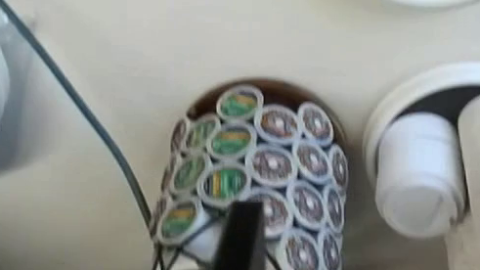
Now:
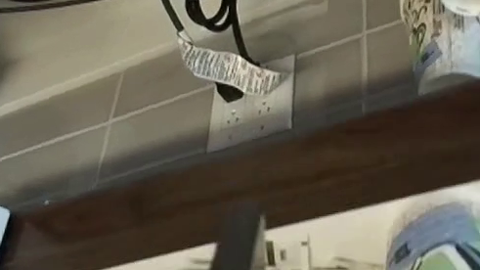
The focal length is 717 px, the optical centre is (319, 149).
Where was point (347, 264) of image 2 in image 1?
out of view
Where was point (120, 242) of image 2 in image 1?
out of view
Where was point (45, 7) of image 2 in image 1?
out of view
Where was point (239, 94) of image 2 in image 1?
out of view
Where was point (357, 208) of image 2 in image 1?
out of view
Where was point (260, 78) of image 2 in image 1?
out of view
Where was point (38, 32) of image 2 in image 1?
out of view
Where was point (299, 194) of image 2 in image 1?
out of view
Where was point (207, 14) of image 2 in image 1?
out of view
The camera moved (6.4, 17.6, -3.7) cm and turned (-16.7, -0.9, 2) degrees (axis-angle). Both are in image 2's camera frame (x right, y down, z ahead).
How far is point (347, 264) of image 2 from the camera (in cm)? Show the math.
Same point in image 1: out of view, so can't triangulate
Estimated depth ~ 37.6 cm
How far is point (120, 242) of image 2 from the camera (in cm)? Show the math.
Same point in image 1: out of view, so can't triangulate
Estimated depth ~ 39.6 cm
